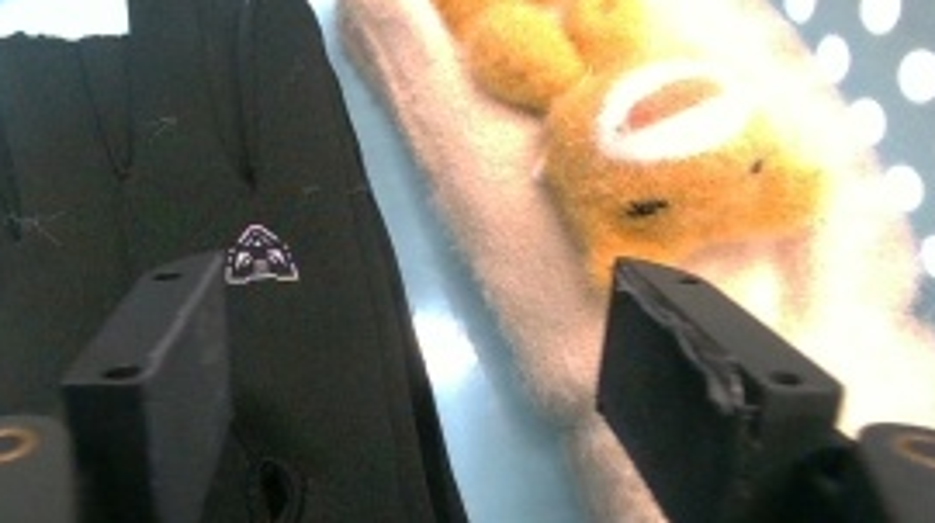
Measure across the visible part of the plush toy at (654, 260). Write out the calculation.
Real size ≈ 7.6 cm
Edges: (499, 327), (879, 165)
Size in the image = sqrt((879 - 499)^2 + (327 - 165)^2) = 413 px
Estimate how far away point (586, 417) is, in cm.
13.7
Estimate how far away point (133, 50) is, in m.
0.17
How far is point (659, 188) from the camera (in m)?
0.12
